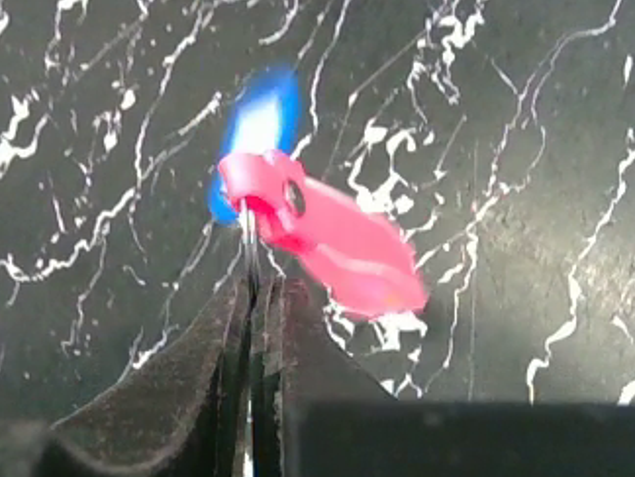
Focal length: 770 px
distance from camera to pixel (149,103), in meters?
Roughly 0.371 meters.
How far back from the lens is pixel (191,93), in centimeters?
Around 36.6 centimeters.
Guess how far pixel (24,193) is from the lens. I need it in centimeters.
Roughly 38.3 centimeters.
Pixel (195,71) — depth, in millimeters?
About 366 millimeters.
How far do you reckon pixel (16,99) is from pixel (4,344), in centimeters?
About 12.5 centimeters, straight-line.
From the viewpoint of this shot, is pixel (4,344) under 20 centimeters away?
no
